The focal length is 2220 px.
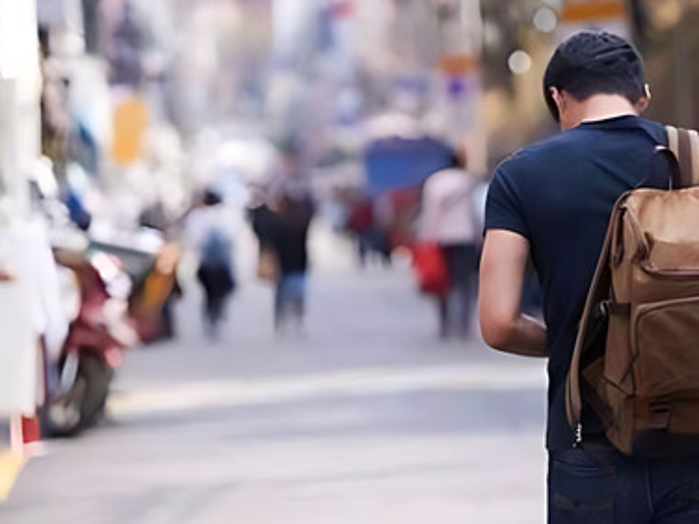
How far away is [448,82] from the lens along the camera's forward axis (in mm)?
48504

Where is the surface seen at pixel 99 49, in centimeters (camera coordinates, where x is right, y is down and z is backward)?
(-561, -478, -4988)

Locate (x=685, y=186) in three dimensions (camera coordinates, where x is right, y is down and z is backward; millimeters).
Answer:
(655, -147, -4308)

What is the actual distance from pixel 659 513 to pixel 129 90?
55.1m

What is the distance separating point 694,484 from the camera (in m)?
4.28

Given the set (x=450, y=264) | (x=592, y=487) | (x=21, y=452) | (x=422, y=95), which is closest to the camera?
(x=592, y=487)

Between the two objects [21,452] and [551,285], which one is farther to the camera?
[21,452]

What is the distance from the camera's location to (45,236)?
1355 centimetres

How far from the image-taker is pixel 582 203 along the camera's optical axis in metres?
4.38

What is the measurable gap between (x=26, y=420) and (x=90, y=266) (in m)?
1.14

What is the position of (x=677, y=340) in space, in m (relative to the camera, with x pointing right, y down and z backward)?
(0.61, 0.15, -4.12)

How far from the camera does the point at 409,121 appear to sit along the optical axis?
69.0m

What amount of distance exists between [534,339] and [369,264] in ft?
157

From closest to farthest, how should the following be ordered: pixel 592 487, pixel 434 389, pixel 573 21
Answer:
pixel 592 487 < pixel 434 389 < pixel 573 21

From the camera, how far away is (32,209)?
14.7 meters

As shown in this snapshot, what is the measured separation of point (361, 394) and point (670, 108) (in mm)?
26707

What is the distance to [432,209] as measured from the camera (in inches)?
916

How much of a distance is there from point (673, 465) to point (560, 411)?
25 centimetres

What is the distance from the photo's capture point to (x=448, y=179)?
75.5 feet

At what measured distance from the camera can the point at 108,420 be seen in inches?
594

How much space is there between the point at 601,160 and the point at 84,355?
10090mm

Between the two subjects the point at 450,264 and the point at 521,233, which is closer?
the point at 521,233

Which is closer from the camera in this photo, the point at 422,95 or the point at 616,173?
the point at 616,173
